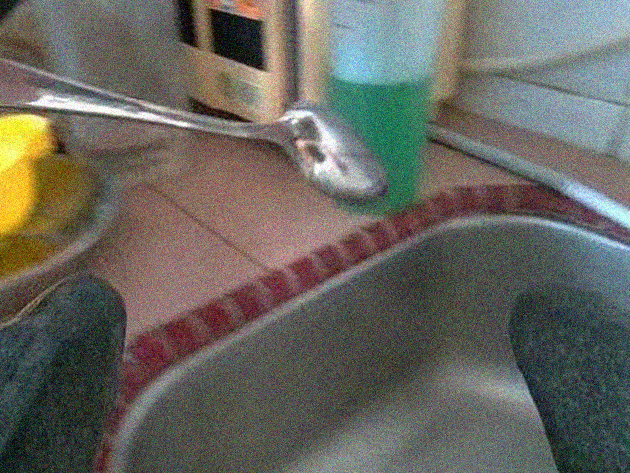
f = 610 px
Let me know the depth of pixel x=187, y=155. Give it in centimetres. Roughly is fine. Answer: Close to 42 cm.
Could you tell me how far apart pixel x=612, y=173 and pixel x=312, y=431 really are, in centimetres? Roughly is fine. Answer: Roughly 26 cm in a straight line.
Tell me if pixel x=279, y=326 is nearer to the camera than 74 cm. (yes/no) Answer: yes
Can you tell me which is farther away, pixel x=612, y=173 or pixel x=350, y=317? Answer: Pixel x=612, y=173 is deeper.
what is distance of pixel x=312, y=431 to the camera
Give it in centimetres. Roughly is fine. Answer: Somewhere near 37 cm.
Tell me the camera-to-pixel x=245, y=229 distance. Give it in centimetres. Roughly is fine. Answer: About 36 cm.
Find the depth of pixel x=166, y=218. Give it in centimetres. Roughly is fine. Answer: 37 cm, roughly.
